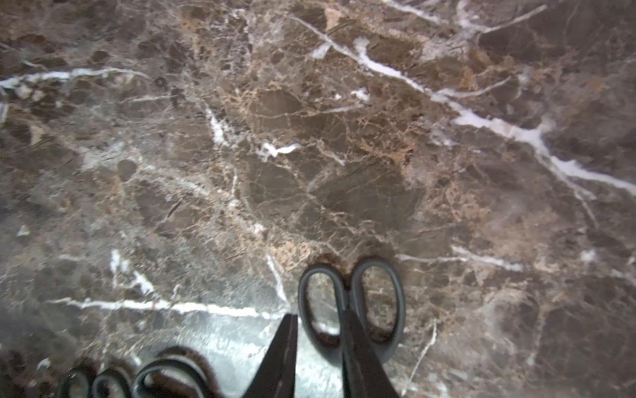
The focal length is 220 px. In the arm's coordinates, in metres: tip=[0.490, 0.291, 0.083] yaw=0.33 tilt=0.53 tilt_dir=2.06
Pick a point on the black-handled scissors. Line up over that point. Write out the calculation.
Black-handled scissors: at (349, 296)
Going straight down, the gripper lands at: (324, 281)
Gap right in the picture ≈ 0.018 m
Gap up in the picture ≈ -0.006 m
Picture right, in the arm's axes = (cos(yaw), sin(yaw)) = (cos(0.33), sin(0.33)) = (0.946, 0.324)
Picture up, in the arm's axes = (-sin(yaw), cos(yaw)) = (-0.324, 0.946)
Move = gap right * picture right + gap up * picture up = 0.018 * (0.946, 0.324) + (-0.006) * (-0.324, 0.946) = (0.019, 0.000) m
New position = tip + move = (0.490, 0.291) + (0.019, 0.000) = (0.509, 0.291) m
Length of the move = sqrt(0.019^2 + 0.000^2) = 0.019 m
Lined up before the move (within 0.02 m)? 0.019 < 0.02, so yes
